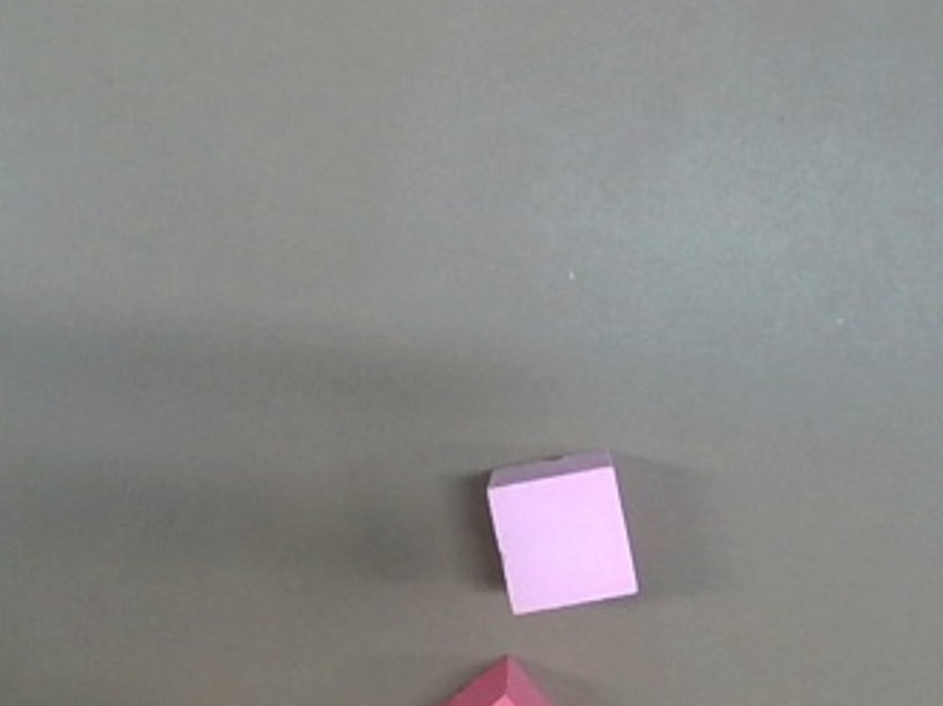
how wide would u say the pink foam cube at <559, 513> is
~6 cm.
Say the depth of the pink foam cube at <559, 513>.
~51 cm.
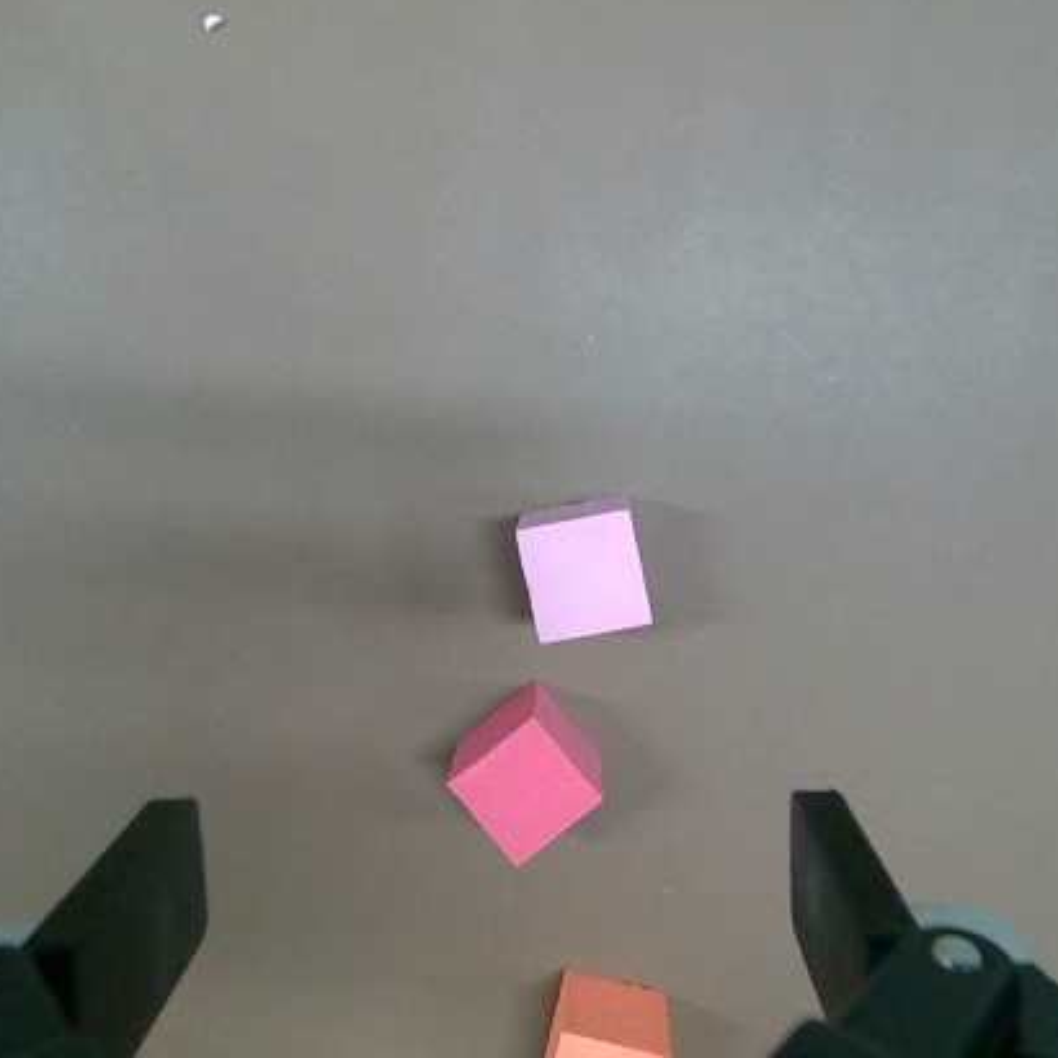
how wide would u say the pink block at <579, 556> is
~6 cm.
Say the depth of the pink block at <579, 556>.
~51 cm.
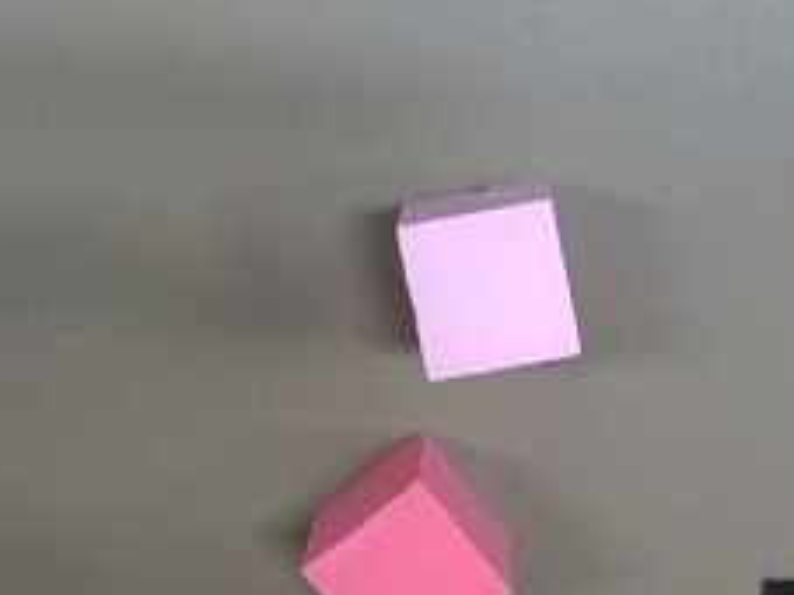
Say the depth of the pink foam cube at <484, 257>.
~51 cm.
